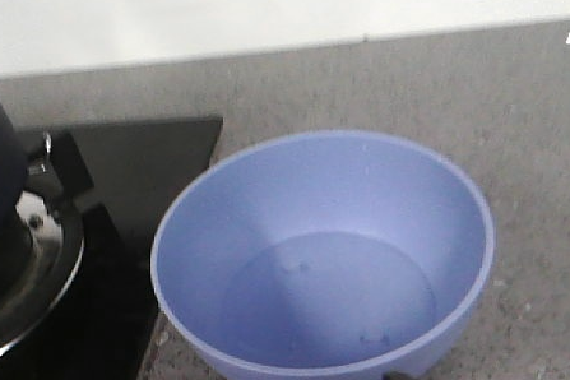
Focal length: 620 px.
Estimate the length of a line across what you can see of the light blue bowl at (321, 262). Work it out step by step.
Actual size ≈ 13.9 cm
Edges: (152, 268), (490, 268)
Size in pixels = 490 - 152 = 338 px
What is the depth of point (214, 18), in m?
0.545
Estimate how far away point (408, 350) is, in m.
0.222
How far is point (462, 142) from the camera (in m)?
0.404
